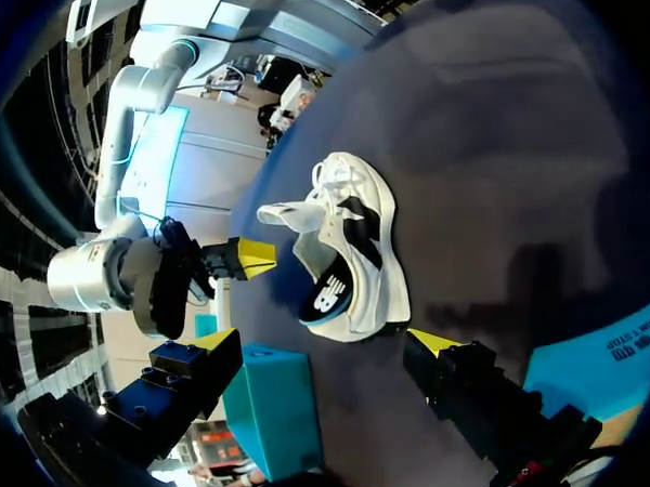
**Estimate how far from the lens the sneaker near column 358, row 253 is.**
10.1 inches

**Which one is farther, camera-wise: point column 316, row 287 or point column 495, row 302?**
point column 316, row 287

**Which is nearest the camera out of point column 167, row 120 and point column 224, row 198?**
point column 167, row 120

